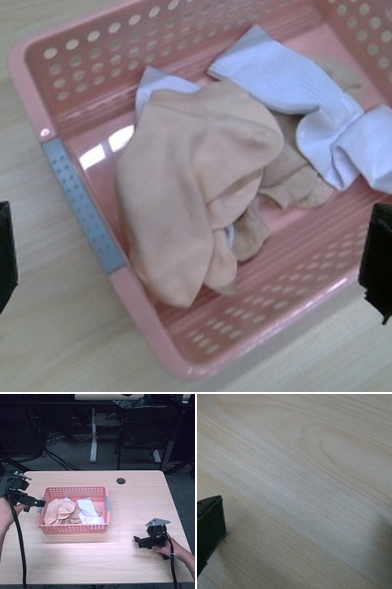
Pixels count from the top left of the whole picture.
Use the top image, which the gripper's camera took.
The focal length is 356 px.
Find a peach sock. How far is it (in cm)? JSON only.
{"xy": [193, 178], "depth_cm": 22.7}
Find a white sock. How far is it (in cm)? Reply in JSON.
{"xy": [330, 123], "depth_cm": 26.8}
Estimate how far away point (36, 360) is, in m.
0.242
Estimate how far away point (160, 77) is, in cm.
28.2
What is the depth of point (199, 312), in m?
0.254
